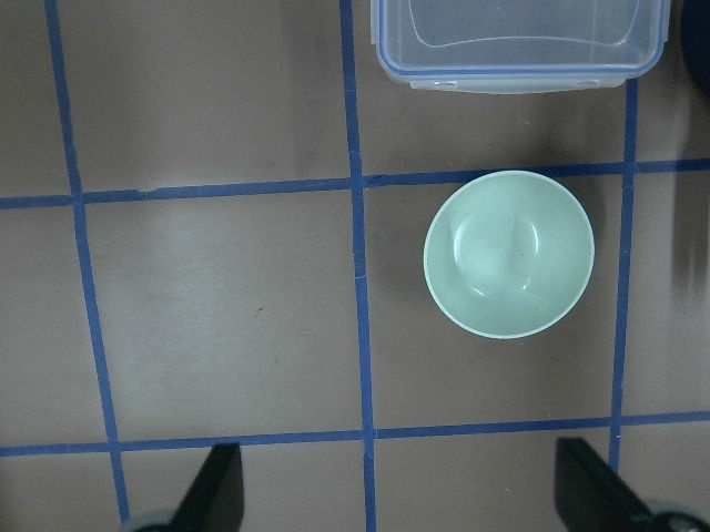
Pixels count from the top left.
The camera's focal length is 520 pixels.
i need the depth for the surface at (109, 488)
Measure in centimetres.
50.5cm
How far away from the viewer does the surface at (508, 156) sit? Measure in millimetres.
448mm
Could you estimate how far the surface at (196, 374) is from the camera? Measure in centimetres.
48.3cm
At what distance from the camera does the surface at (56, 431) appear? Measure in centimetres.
49.4cm
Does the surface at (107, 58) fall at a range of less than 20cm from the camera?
no
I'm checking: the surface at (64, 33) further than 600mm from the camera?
no
